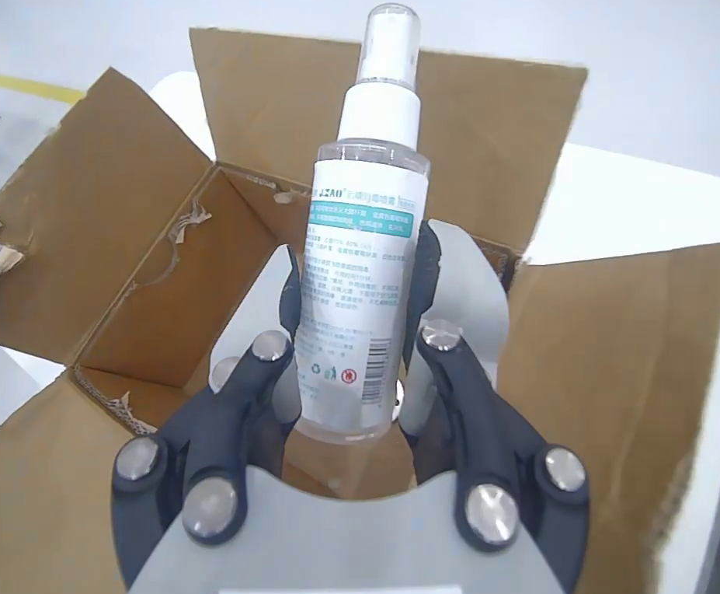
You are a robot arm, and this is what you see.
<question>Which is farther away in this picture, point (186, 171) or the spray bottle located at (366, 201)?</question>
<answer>point (186, 171)</answer>
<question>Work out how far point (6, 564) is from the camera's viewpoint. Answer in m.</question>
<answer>0.233 m</answer>
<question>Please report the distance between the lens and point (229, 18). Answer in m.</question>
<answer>1.783 m</answer>
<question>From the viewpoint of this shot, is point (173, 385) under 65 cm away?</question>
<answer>yes</answer>
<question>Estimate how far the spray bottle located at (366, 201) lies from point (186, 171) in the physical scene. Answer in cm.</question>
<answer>30.3 cm</answer>
